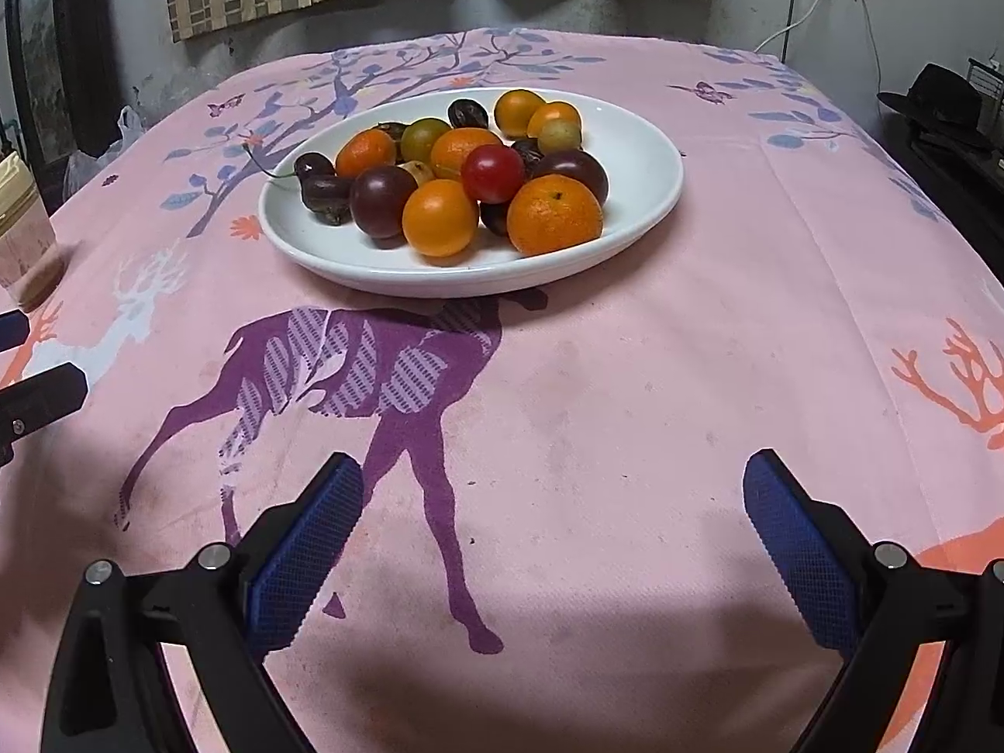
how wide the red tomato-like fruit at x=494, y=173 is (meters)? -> 0.030 m
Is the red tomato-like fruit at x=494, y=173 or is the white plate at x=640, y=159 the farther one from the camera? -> the white plate
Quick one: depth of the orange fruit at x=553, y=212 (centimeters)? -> 20.3 cm
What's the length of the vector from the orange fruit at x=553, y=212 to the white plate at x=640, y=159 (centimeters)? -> 12.3 cm
